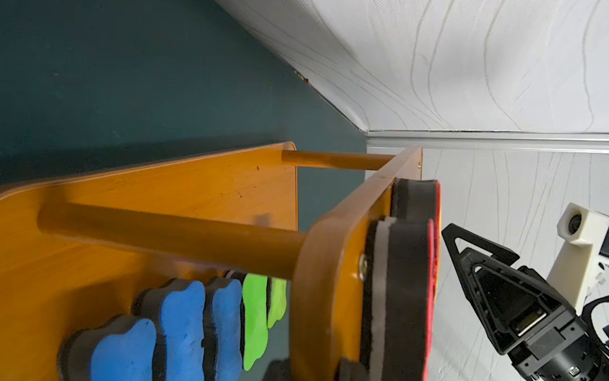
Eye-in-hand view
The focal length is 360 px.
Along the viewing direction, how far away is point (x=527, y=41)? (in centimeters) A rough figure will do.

About 33 cm.

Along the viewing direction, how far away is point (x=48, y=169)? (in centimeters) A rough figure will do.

About 17 cm.

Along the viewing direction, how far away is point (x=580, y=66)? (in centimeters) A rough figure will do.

About 38 cm.

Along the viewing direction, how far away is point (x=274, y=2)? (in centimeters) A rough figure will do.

About 26 cm.

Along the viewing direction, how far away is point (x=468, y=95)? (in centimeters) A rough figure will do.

About 51 cm.

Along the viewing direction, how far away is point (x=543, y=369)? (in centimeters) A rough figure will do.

About 30 cm.

